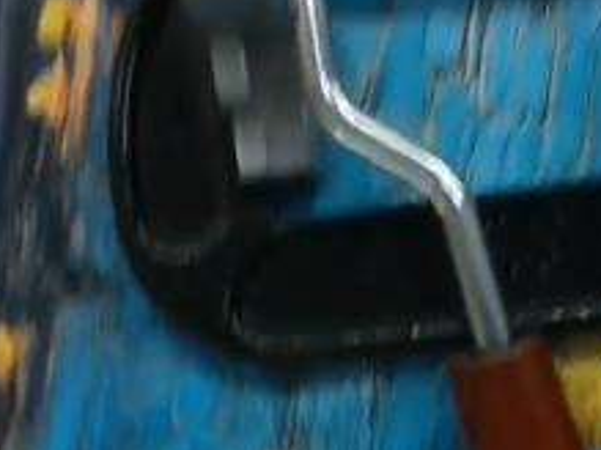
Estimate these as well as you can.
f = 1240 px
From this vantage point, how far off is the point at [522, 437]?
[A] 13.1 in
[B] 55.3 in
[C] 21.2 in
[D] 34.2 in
A
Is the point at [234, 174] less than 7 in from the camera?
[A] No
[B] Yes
A
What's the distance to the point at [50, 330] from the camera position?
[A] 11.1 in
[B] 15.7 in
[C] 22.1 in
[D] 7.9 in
B
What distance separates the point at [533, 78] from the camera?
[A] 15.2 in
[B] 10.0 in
A
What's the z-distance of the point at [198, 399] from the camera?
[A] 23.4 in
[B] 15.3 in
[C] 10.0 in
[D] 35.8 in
B
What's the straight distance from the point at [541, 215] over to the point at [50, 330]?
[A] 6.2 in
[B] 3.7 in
A
